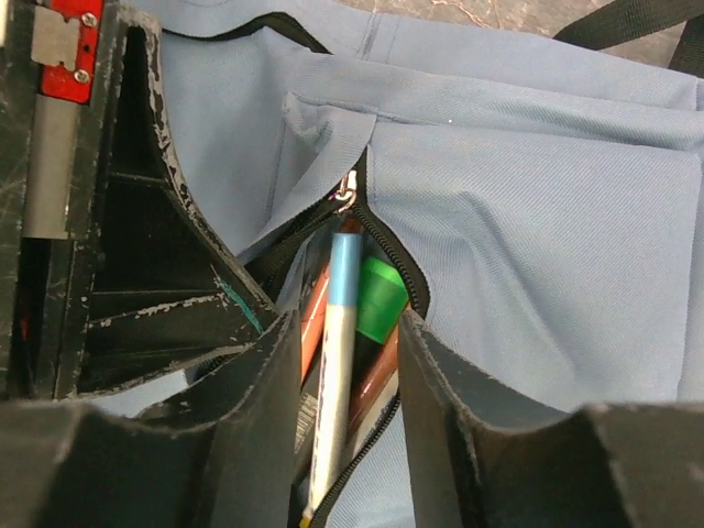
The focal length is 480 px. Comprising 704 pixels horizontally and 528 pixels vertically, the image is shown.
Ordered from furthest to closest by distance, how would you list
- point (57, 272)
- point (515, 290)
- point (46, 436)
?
point (515, 290), point (57, 272), point (46, 436)

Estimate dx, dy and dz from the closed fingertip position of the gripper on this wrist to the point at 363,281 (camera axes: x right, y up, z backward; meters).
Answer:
(0.005, 0.010, -0.044)

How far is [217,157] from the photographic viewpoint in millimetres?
243

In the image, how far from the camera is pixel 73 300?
0.362ft

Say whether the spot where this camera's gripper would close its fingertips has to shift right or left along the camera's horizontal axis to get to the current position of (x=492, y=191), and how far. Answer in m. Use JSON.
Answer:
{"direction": "right", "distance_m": 0.056}

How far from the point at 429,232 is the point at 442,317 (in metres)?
0.034

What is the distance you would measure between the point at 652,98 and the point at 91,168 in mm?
239

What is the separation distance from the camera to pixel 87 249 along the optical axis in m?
0.108

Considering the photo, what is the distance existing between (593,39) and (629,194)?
13.9cm

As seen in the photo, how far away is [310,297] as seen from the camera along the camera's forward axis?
0.646 ft

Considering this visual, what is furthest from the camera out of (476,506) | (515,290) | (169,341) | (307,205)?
(515,290)

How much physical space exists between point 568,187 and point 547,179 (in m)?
0.010

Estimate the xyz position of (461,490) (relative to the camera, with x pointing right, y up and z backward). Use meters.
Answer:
(0.015, -0.030, -0.063)

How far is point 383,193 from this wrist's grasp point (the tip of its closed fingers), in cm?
5.7

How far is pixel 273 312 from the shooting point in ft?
0.571

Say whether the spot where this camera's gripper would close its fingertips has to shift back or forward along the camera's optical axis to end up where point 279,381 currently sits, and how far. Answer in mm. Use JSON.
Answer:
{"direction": "back", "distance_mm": 49}

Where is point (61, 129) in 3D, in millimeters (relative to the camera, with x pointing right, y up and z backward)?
(-55, 26, -90)

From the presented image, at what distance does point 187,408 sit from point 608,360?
18.2 centimetres

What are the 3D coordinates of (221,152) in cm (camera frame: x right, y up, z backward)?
(-6.6, 5.7, -24.3)

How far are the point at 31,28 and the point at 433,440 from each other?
0.099 metres

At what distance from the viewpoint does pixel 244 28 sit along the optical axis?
23.4cm

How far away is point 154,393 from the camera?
222 millimetres

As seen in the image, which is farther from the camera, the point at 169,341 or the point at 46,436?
the point at 169,341

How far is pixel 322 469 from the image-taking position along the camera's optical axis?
195mm

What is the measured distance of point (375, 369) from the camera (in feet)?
0.654

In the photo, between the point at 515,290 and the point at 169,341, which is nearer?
the point at 169,341
